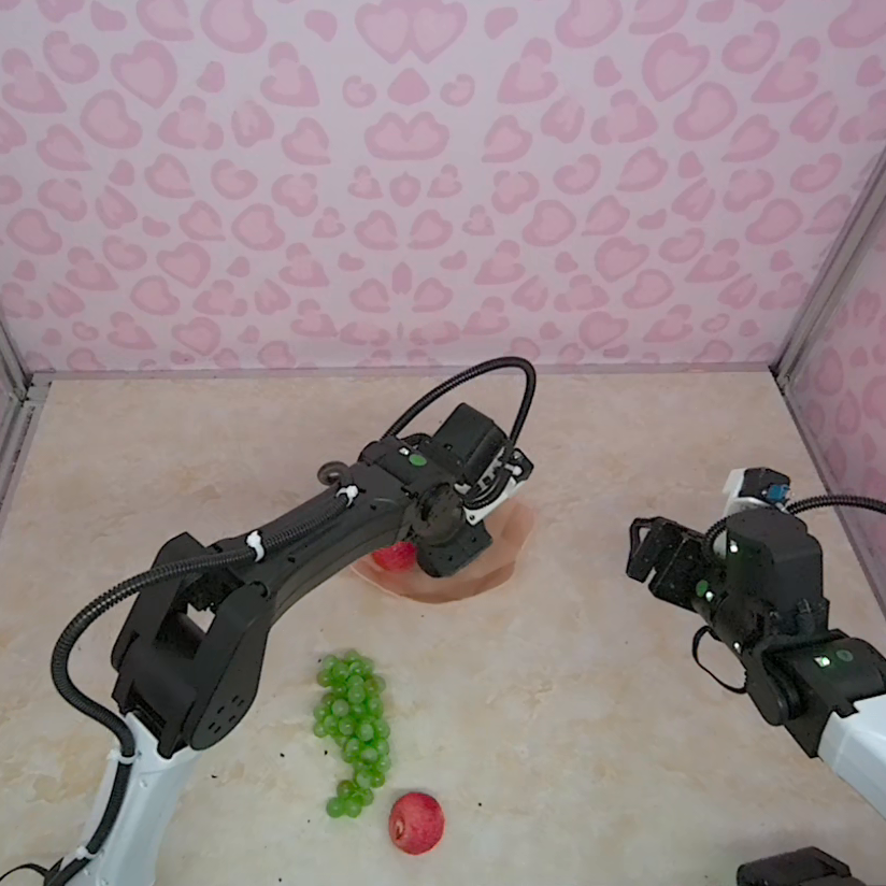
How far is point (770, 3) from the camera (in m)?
0.869
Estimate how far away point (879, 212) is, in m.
1.022
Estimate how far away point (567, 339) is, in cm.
123.1
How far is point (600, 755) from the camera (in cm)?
86.6
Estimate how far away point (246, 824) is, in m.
0.828
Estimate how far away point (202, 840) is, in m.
0.822
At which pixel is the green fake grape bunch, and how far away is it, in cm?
(352, 713), 85.0 cm
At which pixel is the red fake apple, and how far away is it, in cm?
(417, 825), 77.7 cm
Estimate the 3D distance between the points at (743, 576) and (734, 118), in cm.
61.5
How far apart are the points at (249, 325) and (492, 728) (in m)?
0.666
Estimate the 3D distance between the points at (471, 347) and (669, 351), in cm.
31.0
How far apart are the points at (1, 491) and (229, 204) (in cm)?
51.0
